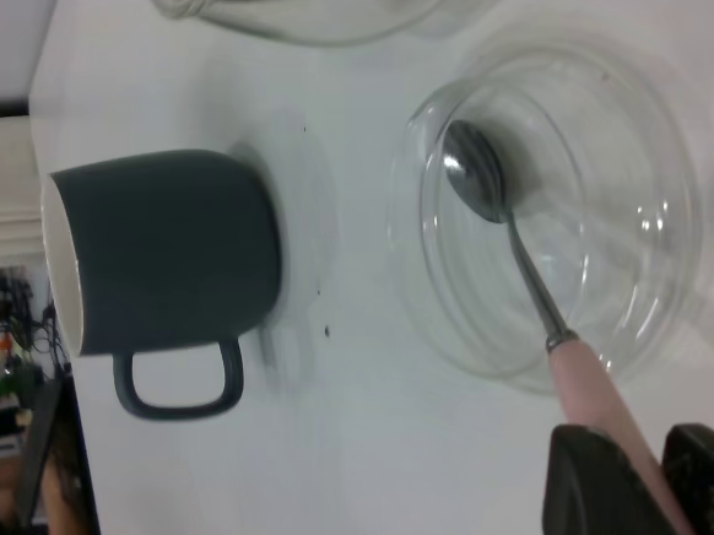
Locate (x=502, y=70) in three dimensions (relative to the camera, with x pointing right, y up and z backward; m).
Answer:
(0.039, 0.053, -0.202)

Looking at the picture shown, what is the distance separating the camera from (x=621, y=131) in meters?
0.17

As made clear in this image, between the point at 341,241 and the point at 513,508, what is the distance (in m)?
0.12

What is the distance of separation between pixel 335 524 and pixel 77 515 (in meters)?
1.42

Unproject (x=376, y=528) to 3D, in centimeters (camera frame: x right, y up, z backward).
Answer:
(0.8, -10.5, -30.0)

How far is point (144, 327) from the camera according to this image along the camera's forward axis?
30.9 cm

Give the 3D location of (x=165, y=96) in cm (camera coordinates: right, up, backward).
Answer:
(-11.3, 10.1, -44.1)

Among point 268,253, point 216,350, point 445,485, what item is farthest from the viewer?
point 216,350

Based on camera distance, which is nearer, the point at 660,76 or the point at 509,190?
the point at 660,76

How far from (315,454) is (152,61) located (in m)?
0.26

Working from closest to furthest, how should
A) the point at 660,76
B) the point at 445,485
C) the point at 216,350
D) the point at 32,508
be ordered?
the point at 660,76 < the point at 445,485 < the point at 216,350 < the point at 32,508

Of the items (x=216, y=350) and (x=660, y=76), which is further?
(x=216, y=350)

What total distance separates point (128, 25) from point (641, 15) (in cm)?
39.1

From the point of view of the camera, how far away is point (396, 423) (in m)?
0.28

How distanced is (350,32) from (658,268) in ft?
0.46

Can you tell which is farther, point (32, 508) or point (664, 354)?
point (32, 508)

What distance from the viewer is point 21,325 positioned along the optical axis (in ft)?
5.99

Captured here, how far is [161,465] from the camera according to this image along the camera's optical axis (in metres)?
0.58

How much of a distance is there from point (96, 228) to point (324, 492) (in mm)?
152

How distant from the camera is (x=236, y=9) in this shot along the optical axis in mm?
339

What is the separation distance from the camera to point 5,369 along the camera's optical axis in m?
2.31

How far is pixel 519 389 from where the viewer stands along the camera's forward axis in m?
0.22

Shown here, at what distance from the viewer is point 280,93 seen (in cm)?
31.4
